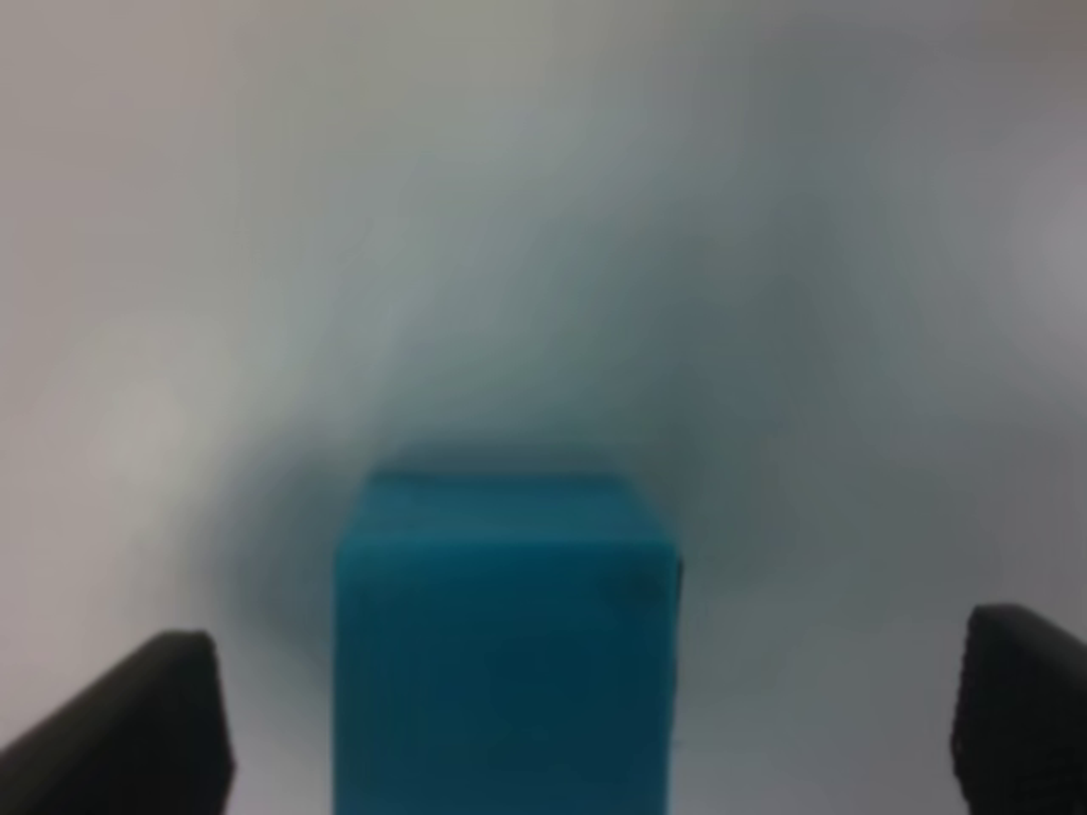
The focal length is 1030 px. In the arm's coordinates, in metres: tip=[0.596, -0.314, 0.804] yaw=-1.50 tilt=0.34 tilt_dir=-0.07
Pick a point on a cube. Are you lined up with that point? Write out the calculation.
Cube: at (501, 654)
Going straight down, the gripper lands at: (568, 666)
Gap right in the image ≈ -0.008 m
Gap up in the image ≈ 0.003 m
Image right, in the arm's axes = (cos(yaw), sin(yaw)) = (cos(-1.50), sin(-1.50)) = (0.071, -0.997)
Image up, in the arm's axes = (-sin(yaw), cos(yaw)) = (0.997, 0.071)
Move = gap right × image right + gap up × image up = -0.008 × (0.071, -0.997) + 0.003 × (0.997, 0.071) = (0.002, 0.008) m
New position = tip + move = (0.596, -0.314) + (0.002, 0.008) = (0.598, -0.306) m
Length of the move = √(0.002² + 0.008²) = 0.008 m
Lined up (within 0.02 m)? 0.008 < 0.02, so yes
